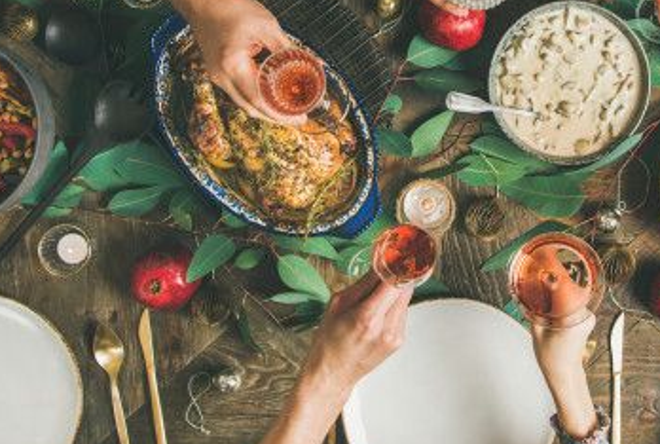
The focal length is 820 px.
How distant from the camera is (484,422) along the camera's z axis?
1328mm

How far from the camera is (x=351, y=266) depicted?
1320 millimetres

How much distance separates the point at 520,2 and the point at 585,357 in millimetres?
590

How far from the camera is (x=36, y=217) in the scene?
127 cm

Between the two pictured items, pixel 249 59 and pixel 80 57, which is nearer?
pixel 249 59

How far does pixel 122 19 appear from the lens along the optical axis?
1.36m

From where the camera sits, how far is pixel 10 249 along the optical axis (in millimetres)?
1391

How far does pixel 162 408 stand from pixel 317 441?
0.31m

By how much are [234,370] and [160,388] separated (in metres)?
0.13

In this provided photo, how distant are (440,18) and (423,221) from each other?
1.06 feet

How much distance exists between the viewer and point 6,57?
120 cm

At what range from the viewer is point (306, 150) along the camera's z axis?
1.13 meters

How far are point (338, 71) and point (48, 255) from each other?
2.02 feet

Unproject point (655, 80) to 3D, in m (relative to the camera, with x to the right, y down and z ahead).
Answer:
(0.52, -0.22, 1.24)

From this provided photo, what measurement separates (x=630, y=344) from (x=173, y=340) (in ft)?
2.44

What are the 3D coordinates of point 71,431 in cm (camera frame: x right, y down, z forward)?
(-40, 33, 141)

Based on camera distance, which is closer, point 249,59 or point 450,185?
point 249,59

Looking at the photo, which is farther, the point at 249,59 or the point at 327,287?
the point at 327,287

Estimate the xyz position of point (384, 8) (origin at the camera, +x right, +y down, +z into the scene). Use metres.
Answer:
(0.09, -0.34, 1.29)

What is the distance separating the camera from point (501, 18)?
1.30 m

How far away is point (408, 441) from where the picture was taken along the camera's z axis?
135cm
